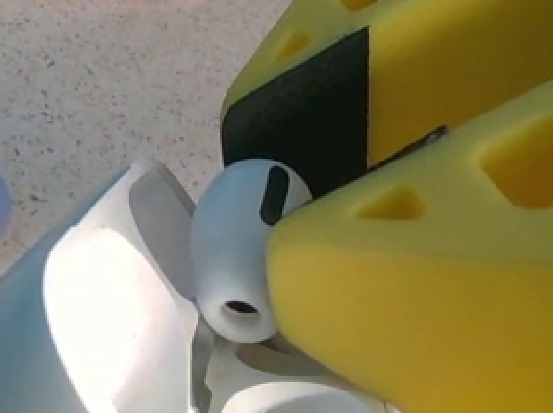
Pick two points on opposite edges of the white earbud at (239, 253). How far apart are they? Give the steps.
Real size ≈ 2.1 cm
Edge pixels: (220, 335), (263, 158)
Apparent size = √((263 - 220)² + (335 - 158)²) = 182 px
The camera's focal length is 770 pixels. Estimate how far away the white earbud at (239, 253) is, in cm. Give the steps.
Depth = focal length × real size / apparent size = 770 × 2.1 / 182 = 8.9 cm
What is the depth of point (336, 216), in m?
0.074
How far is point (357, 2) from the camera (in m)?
0.106
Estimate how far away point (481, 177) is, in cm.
6.9
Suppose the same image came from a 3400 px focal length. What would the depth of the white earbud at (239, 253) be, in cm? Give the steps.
Depth = focal length × real size / apparent size = 3400 × 2.1 / 182 = 39.2 cm
